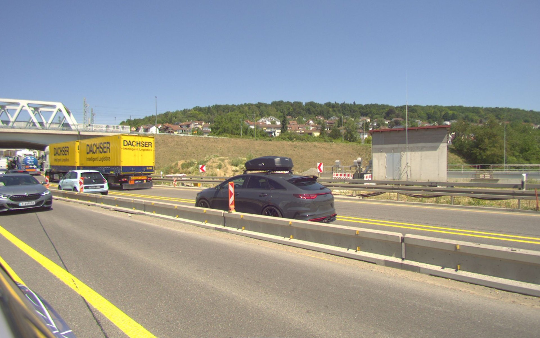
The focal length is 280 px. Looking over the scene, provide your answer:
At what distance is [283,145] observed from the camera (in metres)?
69.8

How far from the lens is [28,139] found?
5295cm

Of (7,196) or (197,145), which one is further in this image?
(197,145)

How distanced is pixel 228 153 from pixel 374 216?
53.1m

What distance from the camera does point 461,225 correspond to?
7242 millimetres

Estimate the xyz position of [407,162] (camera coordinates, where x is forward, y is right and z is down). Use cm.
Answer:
(2373, 1198, -46)

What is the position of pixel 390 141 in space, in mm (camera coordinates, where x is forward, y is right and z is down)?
(24423, 10885, -2225)

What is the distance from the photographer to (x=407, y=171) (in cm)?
2379

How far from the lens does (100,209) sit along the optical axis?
11028mm

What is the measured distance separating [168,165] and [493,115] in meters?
83.0

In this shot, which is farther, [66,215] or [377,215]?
[66,215]

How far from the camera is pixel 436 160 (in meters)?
22.7

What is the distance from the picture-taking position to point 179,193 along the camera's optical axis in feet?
59.1

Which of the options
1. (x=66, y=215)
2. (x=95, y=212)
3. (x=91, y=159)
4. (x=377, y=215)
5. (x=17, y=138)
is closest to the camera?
(x=377, y=215)

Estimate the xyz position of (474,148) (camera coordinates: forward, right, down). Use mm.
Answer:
(75138, 55857, -5002)

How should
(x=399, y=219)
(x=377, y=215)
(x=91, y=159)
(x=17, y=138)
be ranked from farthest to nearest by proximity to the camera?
(x=17, y=138) > (x=91, y=159) > (x=377, y=215) > (x=399, y=219)

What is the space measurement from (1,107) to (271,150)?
6939cm

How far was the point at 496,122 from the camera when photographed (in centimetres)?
7395

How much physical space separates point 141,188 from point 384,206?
16.6 meters

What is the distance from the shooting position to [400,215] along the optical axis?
884cm

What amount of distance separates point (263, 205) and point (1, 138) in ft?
216

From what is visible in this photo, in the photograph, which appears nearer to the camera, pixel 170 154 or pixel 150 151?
pixel 150 151

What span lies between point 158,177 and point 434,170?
918 inches
